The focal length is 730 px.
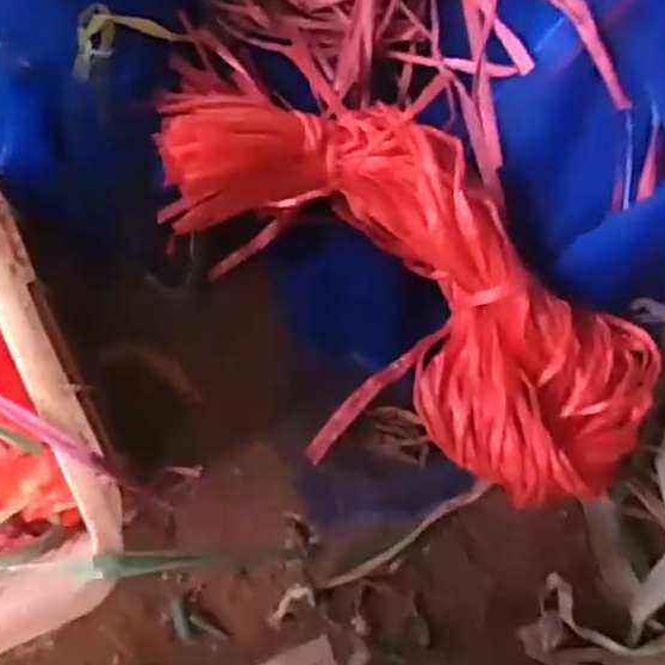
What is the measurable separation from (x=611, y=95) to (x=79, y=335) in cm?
52.8

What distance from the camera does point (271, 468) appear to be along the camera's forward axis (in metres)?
0.74

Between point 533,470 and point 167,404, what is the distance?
354mm

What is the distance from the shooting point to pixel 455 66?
0.71 meters

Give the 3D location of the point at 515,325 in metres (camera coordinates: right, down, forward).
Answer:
(0.173, -0.005, 0.714)

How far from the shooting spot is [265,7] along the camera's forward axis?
0.75m

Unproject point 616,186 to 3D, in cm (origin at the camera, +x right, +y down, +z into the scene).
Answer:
(26.8, -13.7, 72.7)

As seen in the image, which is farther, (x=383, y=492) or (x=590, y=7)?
(x=383, y=492)

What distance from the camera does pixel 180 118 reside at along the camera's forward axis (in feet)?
2.12

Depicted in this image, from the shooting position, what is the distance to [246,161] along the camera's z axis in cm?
65.4

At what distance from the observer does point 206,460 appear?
724 millimetres

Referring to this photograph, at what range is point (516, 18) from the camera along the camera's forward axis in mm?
700

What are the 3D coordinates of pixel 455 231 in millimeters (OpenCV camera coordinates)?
(110, -90, 676)

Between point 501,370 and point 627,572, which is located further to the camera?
point 627,572

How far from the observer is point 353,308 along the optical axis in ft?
2.45

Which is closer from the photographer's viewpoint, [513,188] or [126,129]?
[126,129]

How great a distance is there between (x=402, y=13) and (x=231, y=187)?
0.25m

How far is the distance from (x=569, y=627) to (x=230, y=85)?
0.64 metres

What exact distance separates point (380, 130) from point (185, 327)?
0.851 feet

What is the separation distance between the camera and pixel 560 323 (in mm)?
728

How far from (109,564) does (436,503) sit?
430mm
